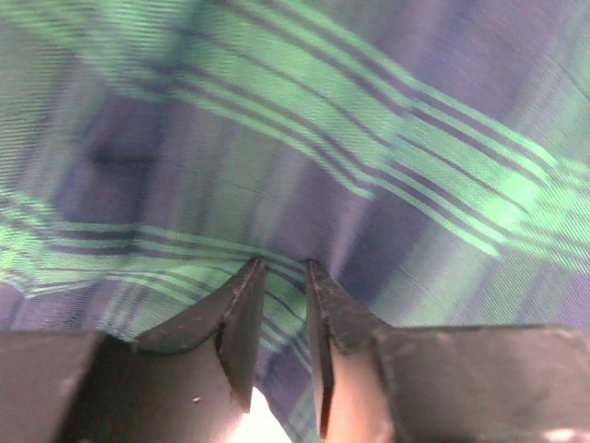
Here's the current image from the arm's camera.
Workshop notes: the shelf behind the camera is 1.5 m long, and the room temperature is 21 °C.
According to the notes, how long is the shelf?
1.5 m
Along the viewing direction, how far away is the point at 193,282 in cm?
Approximately 12.2cm.
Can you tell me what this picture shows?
A close-up view of a dark two-jawed gripper over a wrinkled piece of checked cloth in green and dark blue-purple.
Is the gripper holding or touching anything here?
Apparently the plaid fabric
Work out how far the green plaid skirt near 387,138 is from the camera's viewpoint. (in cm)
The depth is 13.2cm.
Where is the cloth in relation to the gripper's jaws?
The cloth is beneath and beyond the tips of the gripper's jaws.
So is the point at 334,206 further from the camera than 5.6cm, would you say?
Yes
